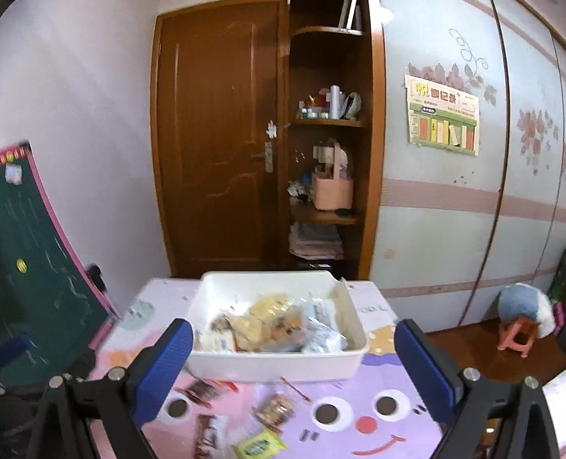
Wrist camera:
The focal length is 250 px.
true distance the surface at (304, 302) to the surface at (286, 249) - 116.6 centimetres
further back: the surface at (324, 58) or the surface at (304, 302) - the surface at (324, 58)
distance from camera to the surface at (286, 249) - 170.5 centimetres
Euclidean distance the surface at (133, 99) to the surface at (329, 145) - 119.7 centimetres
the surface at (133, 99) z-depth - 116.9 centimetres
depth reading for the surface at (329, 145) - 109.3 centimetres
the surface at (469, 333) camera distance - 119.0 centimetres
point-to-point distance the surface at (324, 58)–the surface at (314, 207) - 95.6 centimetres
